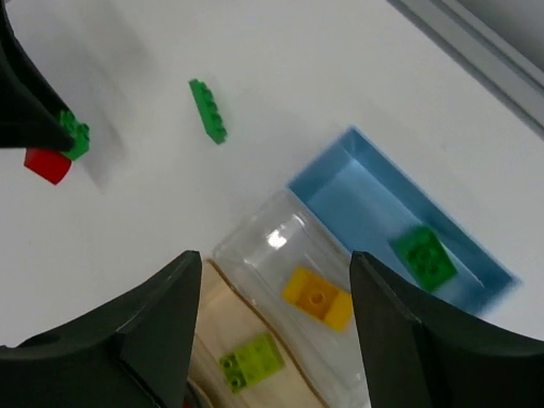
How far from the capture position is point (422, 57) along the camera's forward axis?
0.410 m

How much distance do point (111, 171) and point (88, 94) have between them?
0.106 m

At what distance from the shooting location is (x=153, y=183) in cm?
44.3

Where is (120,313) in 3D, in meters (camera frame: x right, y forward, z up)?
(-0.033, 0.092, -0.024)

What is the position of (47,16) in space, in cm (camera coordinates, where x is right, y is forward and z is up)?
(-28.6, 53.6, 24.0)

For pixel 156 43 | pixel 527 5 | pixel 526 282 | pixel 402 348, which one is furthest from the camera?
pixel 156 43

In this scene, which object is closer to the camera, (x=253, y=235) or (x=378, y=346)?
(x=378, y=346)

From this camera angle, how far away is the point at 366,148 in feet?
1.129

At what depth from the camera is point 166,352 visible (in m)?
0.104

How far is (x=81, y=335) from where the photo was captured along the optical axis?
0.077 m

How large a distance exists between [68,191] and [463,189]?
15.94 inches

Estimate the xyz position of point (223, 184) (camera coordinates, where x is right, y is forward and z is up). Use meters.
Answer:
(-0.048, 0.425, 0.020)

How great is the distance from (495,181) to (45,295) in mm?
455

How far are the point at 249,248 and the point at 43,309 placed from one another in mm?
227

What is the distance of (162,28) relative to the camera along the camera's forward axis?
490 millimetres

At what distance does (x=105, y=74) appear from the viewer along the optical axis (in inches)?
19.38

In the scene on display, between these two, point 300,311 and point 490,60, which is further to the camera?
point 490,60

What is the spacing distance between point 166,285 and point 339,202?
0.295 metres

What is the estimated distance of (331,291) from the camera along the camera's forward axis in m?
0.352

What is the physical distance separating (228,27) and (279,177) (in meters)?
0.191

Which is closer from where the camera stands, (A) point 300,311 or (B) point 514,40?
(A) point 300,311

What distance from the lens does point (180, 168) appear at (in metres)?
0.440

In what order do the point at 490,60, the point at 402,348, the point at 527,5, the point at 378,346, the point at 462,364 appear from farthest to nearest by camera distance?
the point at 490,60 > the point at 527,5 > the point at 378,346 > the point at 402,348 > the point at 462,364
